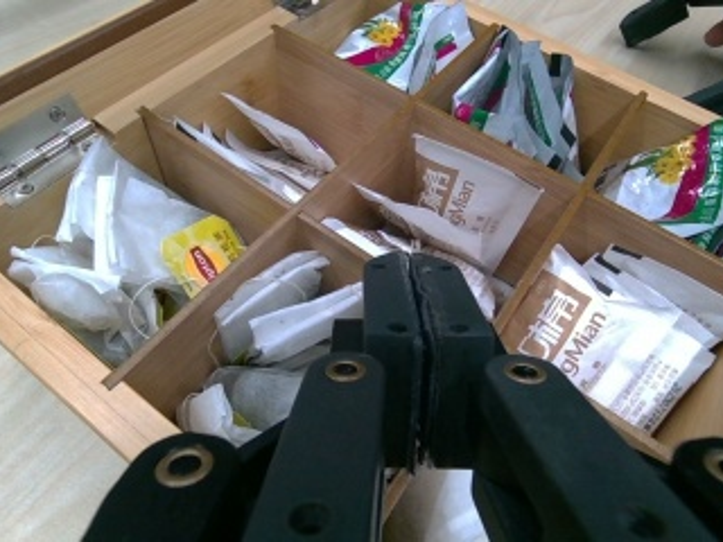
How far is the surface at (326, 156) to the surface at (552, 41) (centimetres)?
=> 11.9 cm
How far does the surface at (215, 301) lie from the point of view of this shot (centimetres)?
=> 14.0 cm
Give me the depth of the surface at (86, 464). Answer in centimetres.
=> 17.8 cm
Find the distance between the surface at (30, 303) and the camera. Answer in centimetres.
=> 13.0 cm
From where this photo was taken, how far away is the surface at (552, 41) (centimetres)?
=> 21.9 cm
